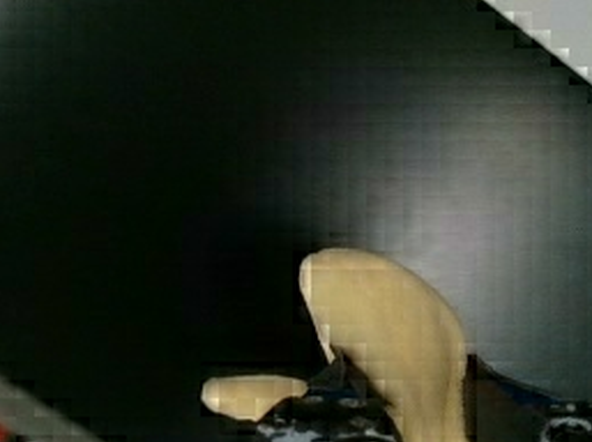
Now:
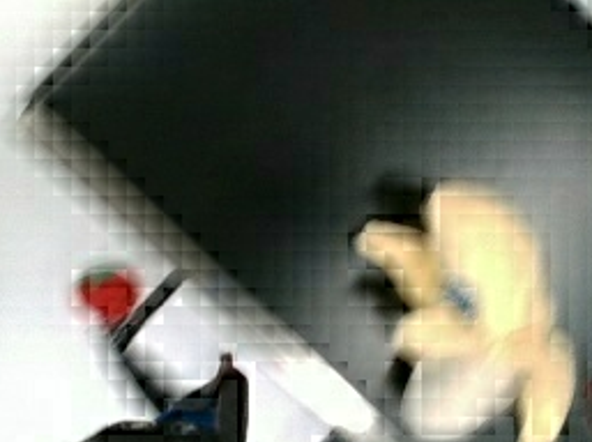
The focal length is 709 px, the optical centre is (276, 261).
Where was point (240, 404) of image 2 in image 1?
on the gripper
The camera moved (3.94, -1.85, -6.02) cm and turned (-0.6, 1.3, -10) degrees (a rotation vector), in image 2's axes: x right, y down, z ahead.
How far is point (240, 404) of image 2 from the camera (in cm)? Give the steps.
Match in image 1: it moves with the camera, so can't triangulate
Depth by eye ≈ 14.0 cm
